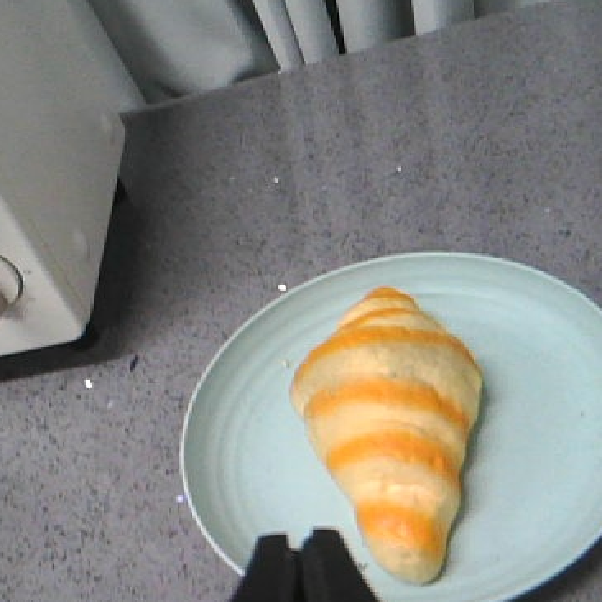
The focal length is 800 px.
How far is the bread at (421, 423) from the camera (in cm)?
34.9
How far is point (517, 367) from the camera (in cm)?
37.7
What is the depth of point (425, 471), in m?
0.316
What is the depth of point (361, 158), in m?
0.535
